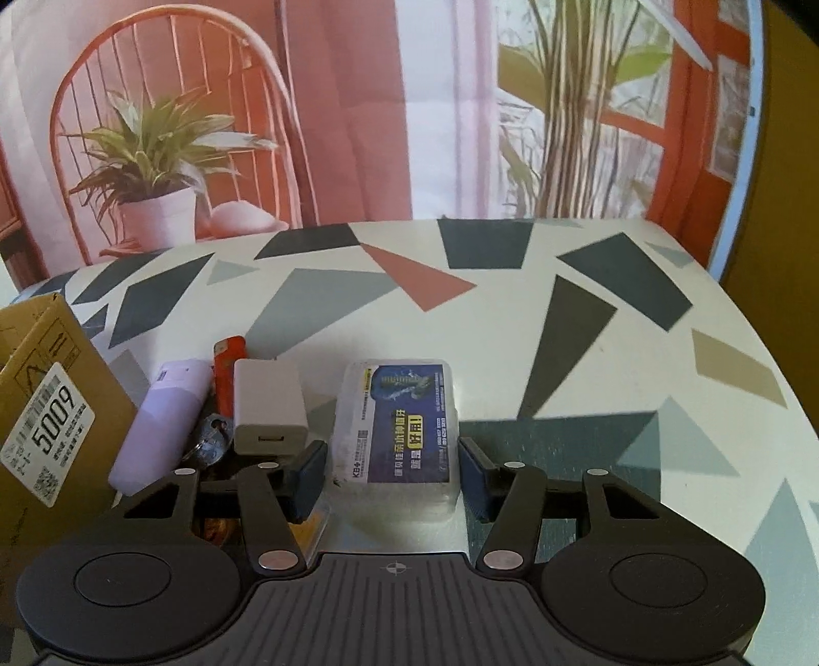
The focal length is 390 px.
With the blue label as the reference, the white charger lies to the left in the picture.
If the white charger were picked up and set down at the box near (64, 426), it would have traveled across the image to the left.
